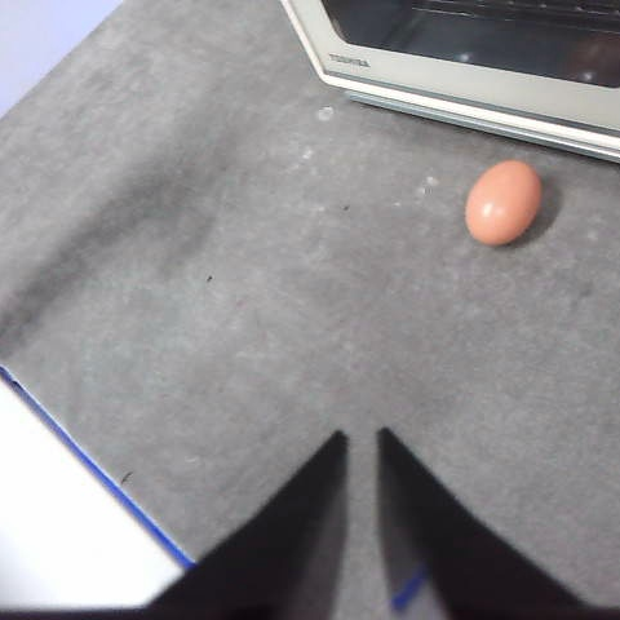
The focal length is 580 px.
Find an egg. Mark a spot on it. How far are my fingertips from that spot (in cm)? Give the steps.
Where the fingertips would meet: pixel (364, 447), depth ~ 12.3 cm
Egg: pixel (503, 199), depth ~ 35.9 cm
Forward = object depth - fingertip depth = 35.9 - 12.3 = 23.6 cm
Right of the fingertips ~ 8.7 cm
Down from the fingertips ~ -9.6 cm
Straight-line distance = sqrt(forward**2 + right**2 + down**2) = sqrt(23.6**2 + 8.7**2 + (-9.6)**2) = 26.9 cm
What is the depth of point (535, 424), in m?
0.316
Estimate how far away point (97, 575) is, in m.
0.362
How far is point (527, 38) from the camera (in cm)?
40.4
